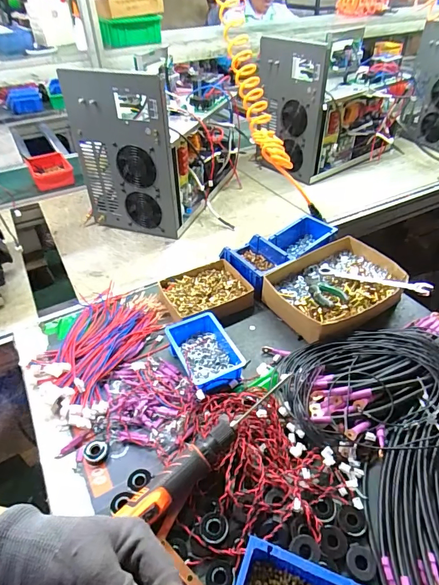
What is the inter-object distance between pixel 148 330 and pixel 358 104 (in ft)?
3.481

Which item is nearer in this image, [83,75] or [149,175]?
[83,75]

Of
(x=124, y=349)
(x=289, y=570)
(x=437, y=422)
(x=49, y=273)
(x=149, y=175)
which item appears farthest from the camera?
(x=49, y=273)

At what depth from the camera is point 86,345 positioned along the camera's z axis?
2.419ft

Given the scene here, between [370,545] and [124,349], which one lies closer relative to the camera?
[370,545]

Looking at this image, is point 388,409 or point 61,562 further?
point 388,409

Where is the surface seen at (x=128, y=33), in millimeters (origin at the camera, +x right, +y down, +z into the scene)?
(-280, -795, 1181)

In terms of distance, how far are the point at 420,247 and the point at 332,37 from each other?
1.076 metres

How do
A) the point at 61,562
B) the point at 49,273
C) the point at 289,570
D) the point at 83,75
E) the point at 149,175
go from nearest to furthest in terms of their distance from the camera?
1. the point at 61,562
2. the point at 289,570
3. the point at 83,75
4. the point at 149,175
5. the point at 49,273

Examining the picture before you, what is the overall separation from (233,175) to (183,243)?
41.0 centimetres

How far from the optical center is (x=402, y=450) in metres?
0.545

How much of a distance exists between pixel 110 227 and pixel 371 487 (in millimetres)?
914

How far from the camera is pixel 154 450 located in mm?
587

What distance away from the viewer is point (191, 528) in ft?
1.611

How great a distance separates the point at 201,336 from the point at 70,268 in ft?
1.449

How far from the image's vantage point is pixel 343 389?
1.976ft

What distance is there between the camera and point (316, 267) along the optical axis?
85.0 cm

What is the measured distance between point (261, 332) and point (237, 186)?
26.92 inches

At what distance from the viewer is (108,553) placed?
0.252 metres

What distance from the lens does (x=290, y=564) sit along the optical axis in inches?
16.35

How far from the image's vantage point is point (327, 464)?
534 mm

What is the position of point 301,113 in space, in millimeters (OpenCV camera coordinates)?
(250, -546, 1169)

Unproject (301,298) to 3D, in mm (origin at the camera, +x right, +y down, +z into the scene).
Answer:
(165, 12, 773)
